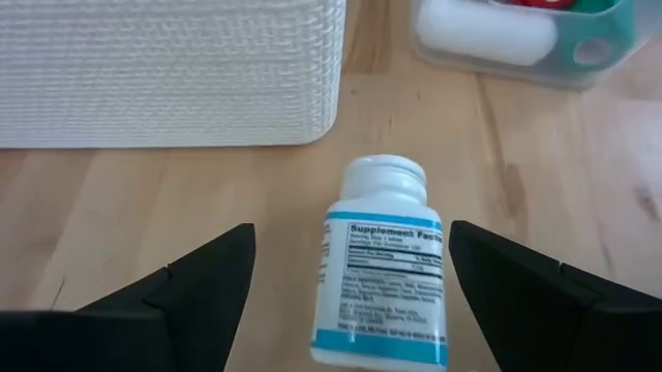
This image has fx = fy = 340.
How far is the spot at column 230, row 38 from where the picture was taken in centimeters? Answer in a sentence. From where the picture was taken, the spot at column 230, row 38 is about 11.9 cm away.
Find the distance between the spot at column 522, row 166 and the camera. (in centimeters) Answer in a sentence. From the lens, the spot at column 522, row 166 is about 18.3 cm away.
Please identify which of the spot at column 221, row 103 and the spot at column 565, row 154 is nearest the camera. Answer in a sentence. Of the spot at column 221, row 103 and the spot at column 565, row 154, the one in front from the camera's view is the spot at column 221, row 103.
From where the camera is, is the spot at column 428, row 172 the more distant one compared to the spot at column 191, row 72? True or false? true
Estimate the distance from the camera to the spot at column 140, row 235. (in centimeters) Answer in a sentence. Measured from the camera, the spot at column 140, row 235 is 17.6 cm away.
